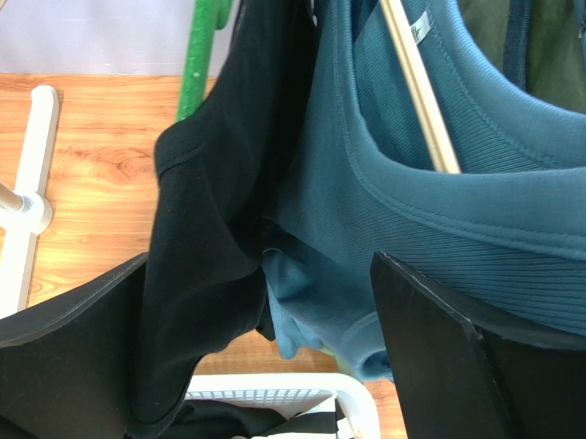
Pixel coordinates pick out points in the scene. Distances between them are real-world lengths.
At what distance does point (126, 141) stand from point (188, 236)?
48.6cm

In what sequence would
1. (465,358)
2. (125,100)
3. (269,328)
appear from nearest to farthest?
1. (465,358)
2. (269,328)
3. (125,100)

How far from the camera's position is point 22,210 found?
0.452m

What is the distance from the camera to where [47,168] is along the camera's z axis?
508mm

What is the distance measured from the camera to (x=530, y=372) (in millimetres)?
63

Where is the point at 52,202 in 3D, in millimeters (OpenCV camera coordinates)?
(-318, -23, 498)

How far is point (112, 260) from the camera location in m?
0.483

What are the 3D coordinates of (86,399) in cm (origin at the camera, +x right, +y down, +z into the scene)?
(-4.9, 4.3, 8.9)

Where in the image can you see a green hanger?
(201, 46)

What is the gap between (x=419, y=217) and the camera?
12.6 cm

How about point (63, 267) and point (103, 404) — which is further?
point (63, 267)

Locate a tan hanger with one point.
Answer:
(418,86)

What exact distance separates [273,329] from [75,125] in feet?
1.313

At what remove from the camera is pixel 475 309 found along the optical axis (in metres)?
0.093

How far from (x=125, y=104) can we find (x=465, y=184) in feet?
1.836

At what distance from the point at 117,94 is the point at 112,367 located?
21.79 inches

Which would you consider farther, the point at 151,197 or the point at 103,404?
the point at 151,197

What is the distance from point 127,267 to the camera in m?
0.121

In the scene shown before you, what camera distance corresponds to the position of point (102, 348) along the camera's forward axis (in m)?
0.098
